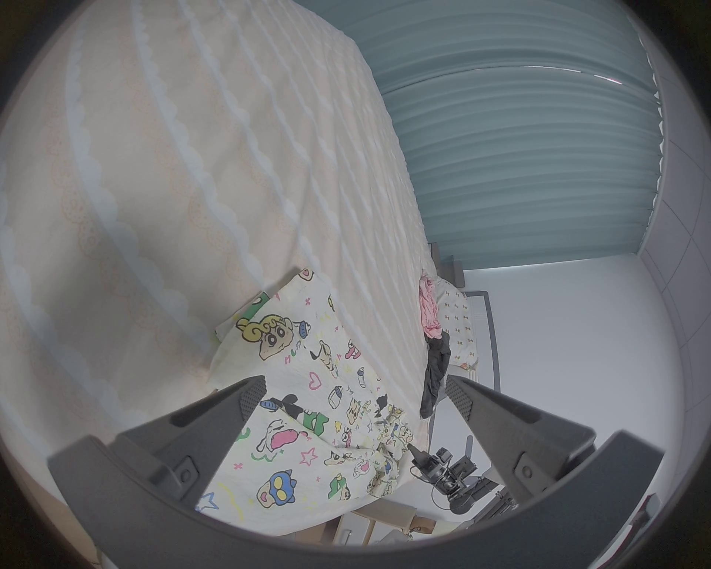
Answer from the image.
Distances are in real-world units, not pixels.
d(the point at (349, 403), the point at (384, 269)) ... 317 millimeters
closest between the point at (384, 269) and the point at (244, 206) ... the point at (244, 206)
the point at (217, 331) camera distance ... 130 millimeters
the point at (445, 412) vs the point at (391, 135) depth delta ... 257 millimeters
